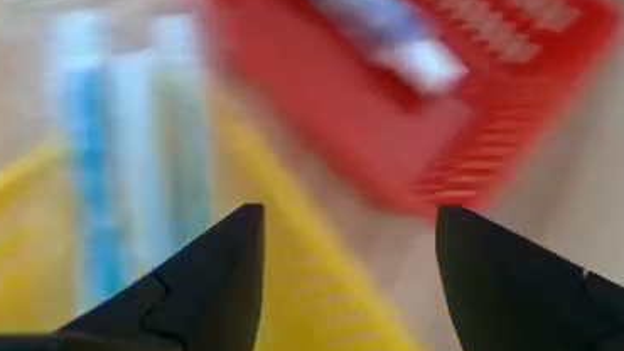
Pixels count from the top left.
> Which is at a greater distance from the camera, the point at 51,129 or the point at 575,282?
point at 51,129
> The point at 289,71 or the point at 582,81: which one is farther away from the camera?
point at 289,71
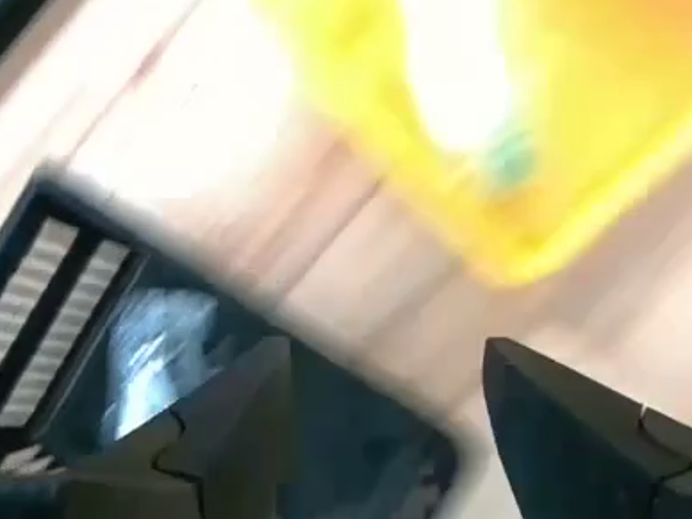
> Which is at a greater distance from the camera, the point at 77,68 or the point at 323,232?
point at 77,68
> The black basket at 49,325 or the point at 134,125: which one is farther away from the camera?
point at 134,125
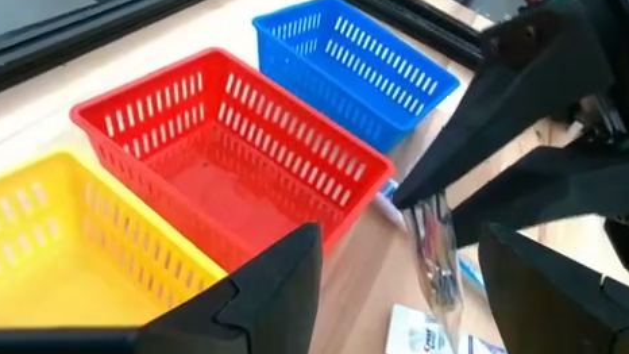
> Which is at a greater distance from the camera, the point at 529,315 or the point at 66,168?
point at 66,168
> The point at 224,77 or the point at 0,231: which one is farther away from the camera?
point at 224,77
